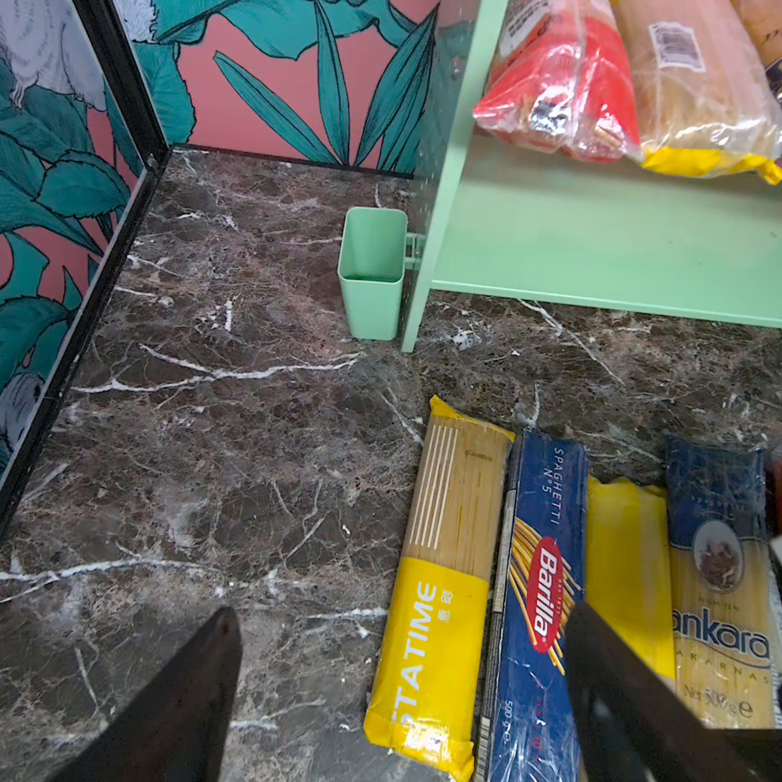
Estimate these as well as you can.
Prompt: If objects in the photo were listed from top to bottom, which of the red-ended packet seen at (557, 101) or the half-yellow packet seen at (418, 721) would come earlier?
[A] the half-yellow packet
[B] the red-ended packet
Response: B

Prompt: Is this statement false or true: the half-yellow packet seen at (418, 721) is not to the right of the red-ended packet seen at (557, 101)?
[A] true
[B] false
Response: A

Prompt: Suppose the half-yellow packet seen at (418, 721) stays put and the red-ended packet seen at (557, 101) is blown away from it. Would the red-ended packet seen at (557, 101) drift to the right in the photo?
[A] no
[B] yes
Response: B

